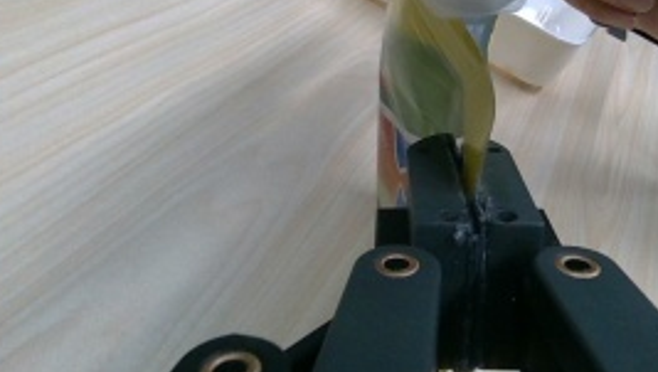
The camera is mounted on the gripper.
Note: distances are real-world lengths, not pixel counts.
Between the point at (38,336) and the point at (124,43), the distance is 169 mm.
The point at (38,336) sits 204 mm from the camera.
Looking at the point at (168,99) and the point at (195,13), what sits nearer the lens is the point at (168,99).
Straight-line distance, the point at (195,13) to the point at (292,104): 94 mm.
